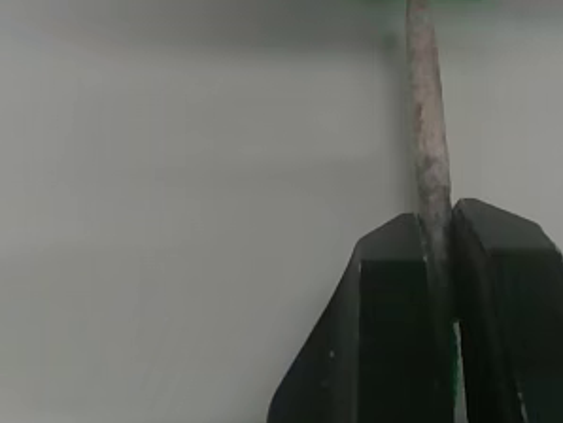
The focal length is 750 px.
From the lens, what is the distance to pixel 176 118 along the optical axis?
12.1 cm

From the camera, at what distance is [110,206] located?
0.114 meters

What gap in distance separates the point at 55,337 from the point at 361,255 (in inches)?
1.84

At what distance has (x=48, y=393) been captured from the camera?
4.06 inches

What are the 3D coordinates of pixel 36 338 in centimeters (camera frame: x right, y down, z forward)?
(-3.3, 1.7, 10.6)

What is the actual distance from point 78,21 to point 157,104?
2.4 centimetres

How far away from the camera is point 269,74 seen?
0.123 meters

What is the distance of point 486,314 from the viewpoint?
71 mm

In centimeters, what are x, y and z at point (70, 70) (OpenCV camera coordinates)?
(-3.4, -2.3, 12.6)

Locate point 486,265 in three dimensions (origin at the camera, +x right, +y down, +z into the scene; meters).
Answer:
(0.021, 0.006, 0.076)

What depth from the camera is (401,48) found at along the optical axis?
0.407 ft

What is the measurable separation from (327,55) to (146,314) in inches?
2.01

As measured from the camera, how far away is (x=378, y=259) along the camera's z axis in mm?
81

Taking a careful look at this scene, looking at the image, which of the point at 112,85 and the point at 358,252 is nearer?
the point at 358,252

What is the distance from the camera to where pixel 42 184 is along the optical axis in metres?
0.117

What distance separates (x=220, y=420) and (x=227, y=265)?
0.84 inches

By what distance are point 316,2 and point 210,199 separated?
0.042m

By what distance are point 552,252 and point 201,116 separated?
6.4cm

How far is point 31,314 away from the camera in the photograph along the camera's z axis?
108 mm

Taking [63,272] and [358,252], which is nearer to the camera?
[358,252]

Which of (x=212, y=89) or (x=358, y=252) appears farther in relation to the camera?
(x=212, y=89)
